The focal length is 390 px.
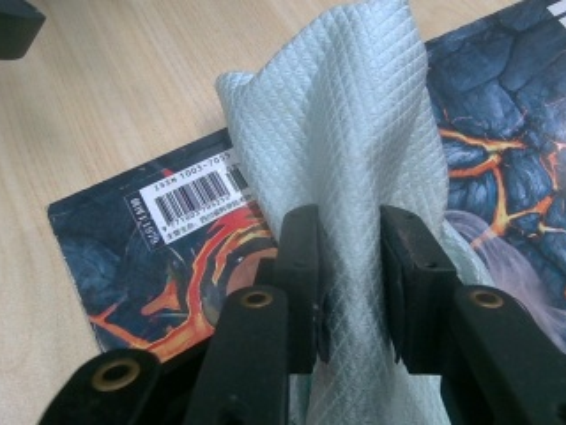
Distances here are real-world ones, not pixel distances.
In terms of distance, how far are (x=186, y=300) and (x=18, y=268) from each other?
53 millimetres

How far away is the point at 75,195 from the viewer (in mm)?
119

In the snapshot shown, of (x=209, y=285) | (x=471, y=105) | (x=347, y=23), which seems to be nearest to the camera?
(x=347, y=23)

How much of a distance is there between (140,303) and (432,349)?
7.5 centimetres

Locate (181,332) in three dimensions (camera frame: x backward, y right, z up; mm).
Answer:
(-104, -27, -32)

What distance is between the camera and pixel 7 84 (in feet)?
0.475

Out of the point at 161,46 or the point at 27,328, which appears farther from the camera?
the point at 161,46

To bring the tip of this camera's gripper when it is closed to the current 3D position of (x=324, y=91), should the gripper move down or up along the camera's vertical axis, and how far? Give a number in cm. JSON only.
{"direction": "up", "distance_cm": 3.5}

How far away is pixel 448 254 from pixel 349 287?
33 millimetres

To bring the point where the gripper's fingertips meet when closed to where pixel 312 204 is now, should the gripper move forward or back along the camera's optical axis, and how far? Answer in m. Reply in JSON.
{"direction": "back", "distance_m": 0.018}

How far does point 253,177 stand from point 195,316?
40mm

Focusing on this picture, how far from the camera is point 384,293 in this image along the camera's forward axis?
81 millimetres

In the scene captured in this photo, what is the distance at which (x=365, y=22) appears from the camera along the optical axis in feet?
0.279

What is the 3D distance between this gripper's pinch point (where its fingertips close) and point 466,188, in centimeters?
4.7

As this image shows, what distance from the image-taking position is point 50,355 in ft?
0.359

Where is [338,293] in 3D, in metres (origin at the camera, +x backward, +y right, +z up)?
(-0.080, 0.012, -0.017)

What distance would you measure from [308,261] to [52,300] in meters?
0.084

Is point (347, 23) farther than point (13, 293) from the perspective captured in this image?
No

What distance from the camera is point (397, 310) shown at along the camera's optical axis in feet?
0.244

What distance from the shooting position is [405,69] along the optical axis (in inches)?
3.41

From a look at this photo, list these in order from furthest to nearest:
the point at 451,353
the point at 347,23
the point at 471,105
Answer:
the point at 471,105
the point at 347,23
the point at 451,353

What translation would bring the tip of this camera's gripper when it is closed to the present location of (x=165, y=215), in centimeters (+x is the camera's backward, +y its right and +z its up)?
(-0.6, -5.2, 0.6)

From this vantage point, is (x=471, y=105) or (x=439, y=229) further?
(x=471, y=105)

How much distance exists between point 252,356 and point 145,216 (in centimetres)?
7.5

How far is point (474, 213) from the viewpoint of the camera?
0.120m

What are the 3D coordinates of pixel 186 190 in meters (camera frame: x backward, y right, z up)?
(-0.120, -0.029, 0.007)

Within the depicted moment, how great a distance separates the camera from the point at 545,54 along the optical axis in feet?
0.487
